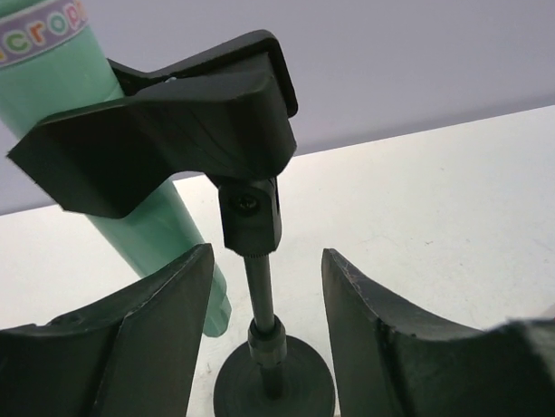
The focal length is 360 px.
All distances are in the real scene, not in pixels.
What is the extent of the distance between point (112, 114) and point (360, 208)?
41.4 centimetres

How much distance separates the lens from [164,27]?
0.384 metres

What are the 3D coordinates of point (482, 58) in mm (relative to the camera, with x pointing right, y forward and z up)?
(308, 533, 225)

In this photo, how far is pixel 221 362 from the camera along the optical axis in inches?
13.61

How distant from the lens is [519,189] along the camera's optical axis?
0.486 meters

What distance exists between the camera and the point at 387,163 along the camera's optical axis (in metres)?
0.534

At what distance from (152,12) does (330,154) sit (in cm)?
30.5

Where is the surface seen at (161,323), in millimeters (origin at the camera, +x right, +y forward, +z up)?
(-29, 89, -29)

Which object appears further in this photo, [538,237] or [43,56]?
[538,237]

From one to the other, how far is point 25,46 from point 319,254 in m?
0.372

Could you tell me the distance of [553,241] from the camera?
42.7 centimetres

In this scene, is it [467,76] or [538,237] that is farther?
[467,76]

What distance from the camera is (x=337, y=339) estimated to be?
11.1cm

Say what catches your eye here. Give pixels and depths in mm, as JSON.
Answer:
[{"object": "mint green microphone", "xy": [161, 227], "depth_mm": 131}, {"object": "black clip", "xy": [170, 128], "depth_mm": 93}]

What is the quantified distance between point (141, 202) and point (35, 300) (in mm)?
377

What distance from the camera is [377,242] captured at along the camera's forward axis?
0.436 meters

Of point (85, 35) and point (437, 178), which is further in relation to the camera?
point (437, 178)

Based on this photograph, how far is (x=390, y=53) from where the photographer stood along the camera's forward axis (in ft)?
1.583
